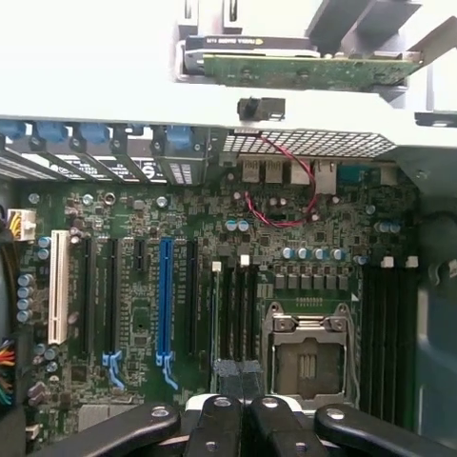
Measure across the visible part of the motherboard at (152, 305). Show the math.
Actual size: about 27.5 cm
Edge pixels: (18, 316), (360, 289)
Size in pixels = sqrt((360 - 18)^2 + (316 - 289)^2) = 343 px
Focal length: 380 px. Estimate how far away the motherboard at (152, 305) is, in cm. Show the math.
Depth = focal length * actual size / size in pixels = 380 * 27.5 / 343 = 30.5 cm
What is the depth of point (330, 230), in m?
0.311
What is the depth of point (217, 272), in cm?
28.3
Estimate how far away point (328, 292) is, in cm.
31.0
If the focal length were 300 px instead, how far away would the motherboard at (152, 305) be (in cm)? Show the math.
Depth = focal length * actual size / size in pixels = 300 * 27.5 / 343 = 24.1 cm
